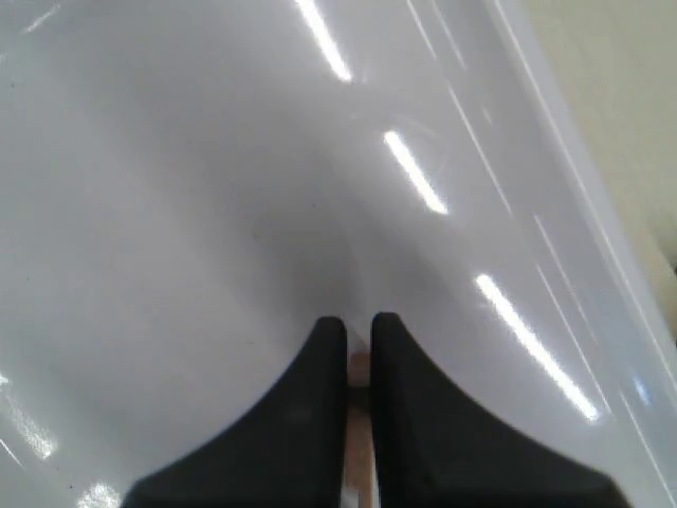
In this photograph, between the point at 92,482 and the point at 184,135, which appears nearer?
the point at 184,135

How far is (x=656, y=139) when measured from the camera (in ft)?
0.436

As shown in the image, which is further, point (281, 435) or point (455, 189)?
point (455, 189)

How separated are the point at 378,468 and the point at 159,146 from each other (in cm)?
9.1

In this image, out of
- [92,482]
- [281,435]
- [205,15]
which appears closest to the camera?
[281,435]

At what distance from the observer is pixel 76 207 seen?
0.135 meters

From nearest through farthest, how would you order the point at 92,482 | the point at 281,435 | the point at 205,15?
the point at 281,435 < the point at 205,15 < the point at 92,482

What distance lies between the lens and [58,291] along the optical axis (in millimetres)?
141

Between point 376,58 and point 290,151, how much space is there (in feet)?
0.102

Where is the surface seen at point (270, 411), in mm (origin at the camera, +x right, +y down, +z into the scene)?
(-10, 26, 76)

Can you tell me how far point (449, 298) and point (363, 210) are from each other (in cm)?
3.4

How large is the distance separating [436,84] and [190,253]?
0.251 ft

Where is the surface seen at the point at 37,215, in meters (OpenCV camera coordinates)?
(-0.077, -0.005, 0.136)

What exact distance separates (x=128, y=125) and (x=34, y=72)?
2.5 cm

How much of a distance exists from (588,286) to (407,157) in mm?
60

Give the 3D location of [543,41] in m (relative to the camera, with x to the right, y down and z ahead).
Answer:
(0.050, -0.047, 0.128)

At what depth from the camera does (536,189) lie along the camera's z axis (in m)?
0.135

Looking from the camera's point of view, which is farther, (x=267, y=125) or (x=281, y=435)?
(x=267, y=125)

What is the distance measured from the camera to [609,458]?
152 mm

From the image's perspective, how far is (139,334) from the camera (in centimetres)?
14.4

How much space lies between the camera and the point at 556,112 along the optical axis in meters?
0.130

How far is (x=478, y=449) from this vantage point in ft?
0.208

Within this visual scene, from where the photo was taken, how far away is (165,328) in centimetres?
14.4
